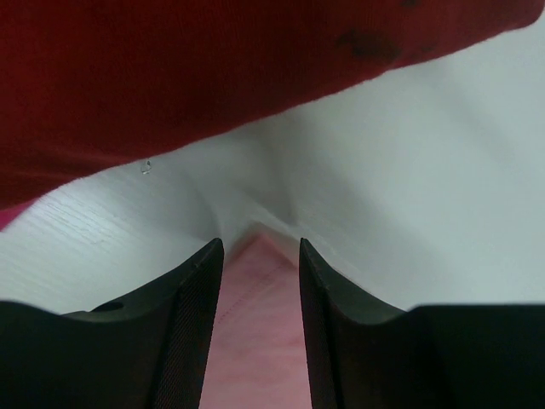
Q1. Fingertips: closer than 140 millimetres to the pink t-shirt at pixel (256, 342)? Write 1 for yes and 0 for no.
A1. 1

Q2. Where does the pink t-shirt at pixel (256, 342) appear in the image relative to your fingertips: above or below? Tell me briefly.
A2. The pink t-shirt at pixel (256, 342) appears below the fingertips in the image.

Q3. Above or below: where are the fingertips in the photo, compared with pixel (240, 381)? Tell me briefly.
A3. In the photo, the fingertips are above pixel (240, 381).

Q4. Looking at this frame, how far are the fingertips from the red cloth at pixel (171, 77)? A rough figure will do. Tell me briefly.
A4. approx 89 millimetres

